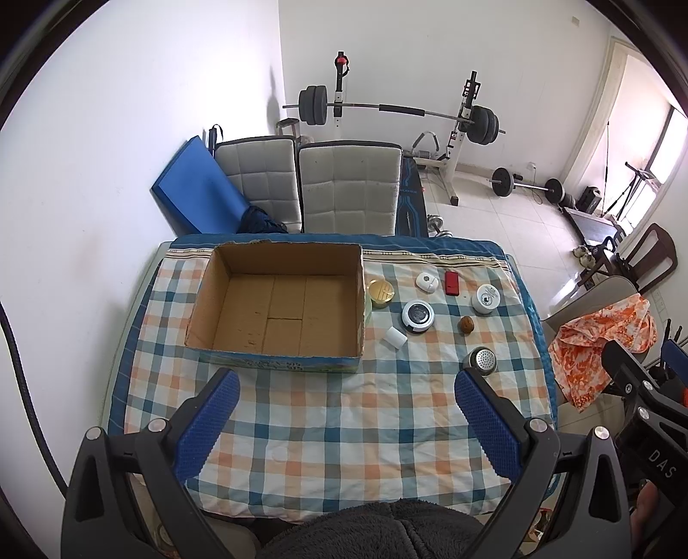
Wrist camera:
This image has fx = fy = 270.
What's the camera's distance to the empty cardboard box seen at (280, 308), in millimeters? Number only.

589

What's the camera's distance to the spot at (410, 76), in millimeters? Number only.

1524

What's the camera's distance to the spot at (466, 95), in millimeters? Number only.

1413

